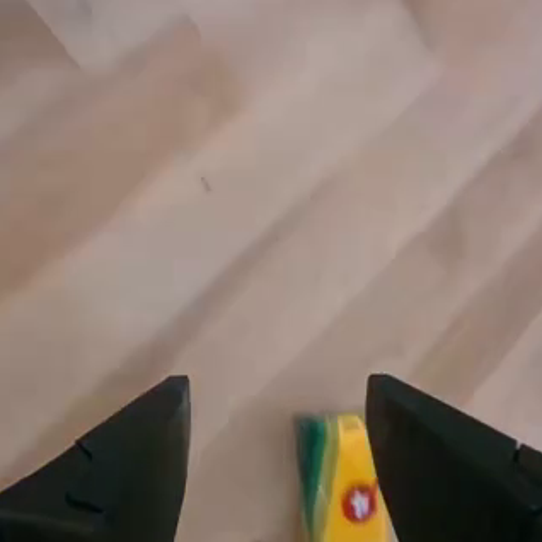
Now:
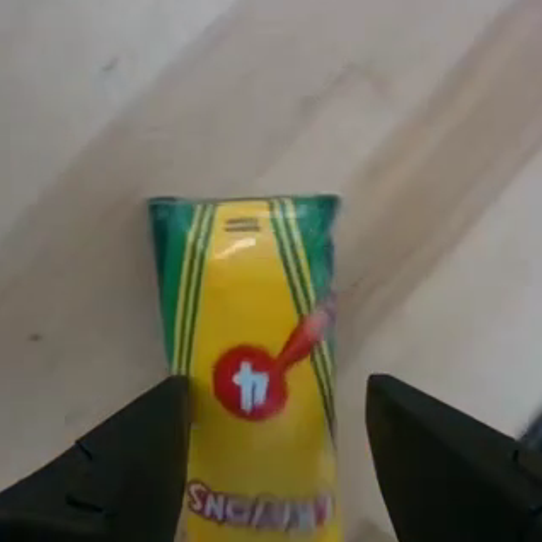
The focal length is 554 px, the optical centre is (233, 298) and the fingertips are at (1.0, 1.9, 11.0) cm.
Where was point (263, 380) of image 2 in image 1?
[365, 500]
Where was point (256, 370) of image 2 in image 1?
[362, 494]
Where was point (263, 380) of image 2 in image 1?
[365, 500]
